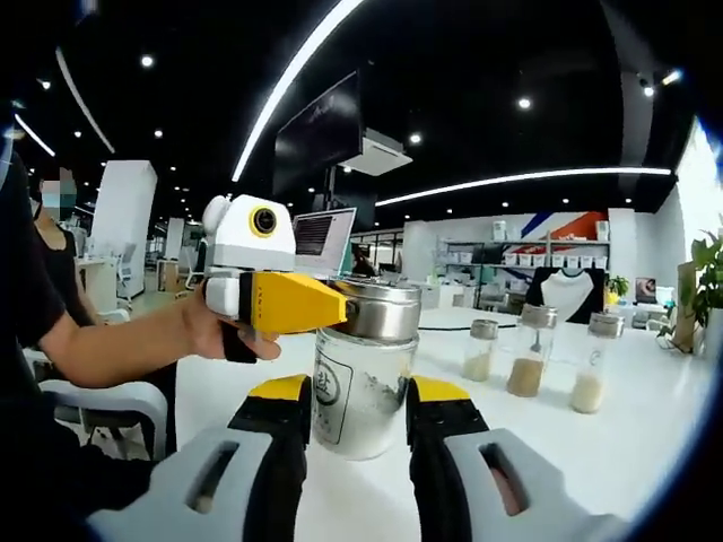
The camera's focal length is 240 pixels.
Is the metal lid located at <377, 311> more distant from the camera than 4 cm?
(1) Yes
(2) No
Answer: (1)
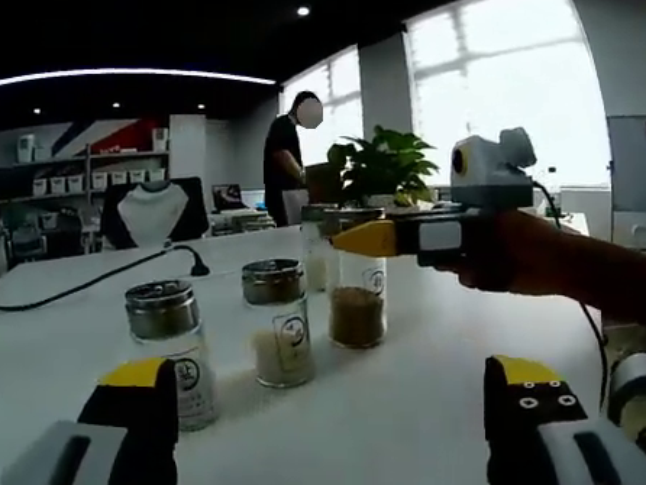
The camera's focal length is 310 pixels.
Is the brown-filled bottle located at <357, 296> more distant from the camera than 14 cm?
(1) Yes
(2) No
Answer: (1)
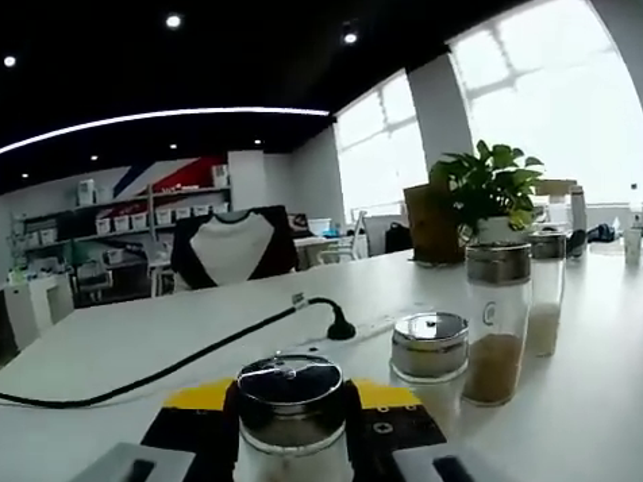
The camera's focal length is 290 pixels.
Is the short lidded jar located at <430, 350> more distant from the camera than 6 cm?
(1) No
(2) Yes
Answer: (2)
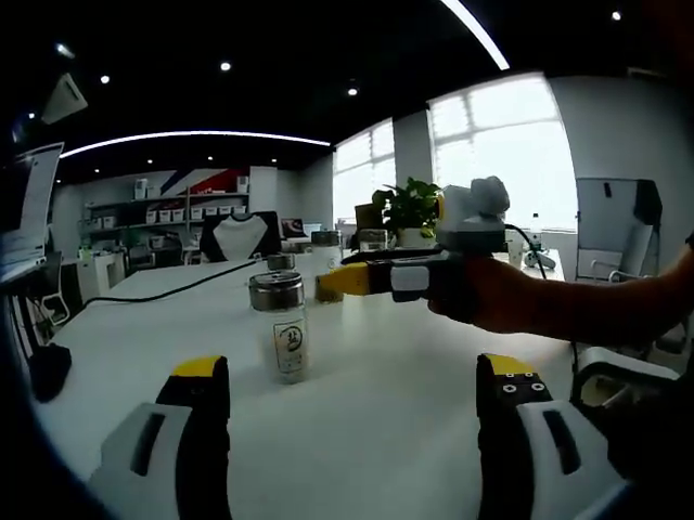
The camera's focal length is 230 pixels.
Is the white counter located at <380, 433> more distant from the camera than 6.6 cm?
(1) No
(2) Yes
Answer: (2)
